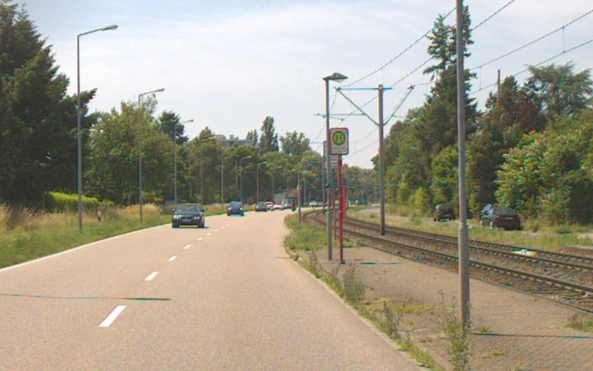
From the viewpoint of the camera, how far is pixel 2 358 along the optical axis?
1215 cm

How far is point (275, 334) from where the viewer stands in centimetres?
1484

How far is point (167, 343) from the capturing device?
44.8 feet

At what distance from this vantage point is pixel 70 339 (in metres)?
13.7

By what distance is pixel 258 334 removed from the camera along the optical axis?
14.8m

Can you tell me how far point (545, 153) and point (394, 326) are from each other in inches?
2400

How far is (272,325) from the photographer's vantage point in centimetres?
1590

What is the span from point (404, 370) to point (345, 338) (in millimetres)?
2843

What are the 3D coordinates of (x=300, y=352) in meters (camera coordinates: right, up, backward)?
(0.04, -1.68, -13.11)

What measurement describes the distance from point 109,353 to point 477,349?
376cm

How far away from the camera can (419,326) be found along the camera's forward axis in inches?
593

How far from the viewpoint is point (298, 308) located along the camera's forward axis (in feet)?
60.7

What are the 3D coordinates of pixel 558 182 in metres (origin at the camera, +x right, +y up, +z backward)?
(14.98, 0.17, -71.75)

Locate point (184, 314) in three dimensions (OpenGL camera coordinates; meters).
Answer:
(-1.56, -1.72, -17.25)

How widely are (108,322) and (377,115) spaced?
48.4 metres

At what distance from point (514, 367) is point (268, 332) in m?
4.43

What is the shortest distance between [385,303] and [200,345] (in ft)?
14.7

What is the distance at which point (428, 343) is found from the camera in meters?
13.4
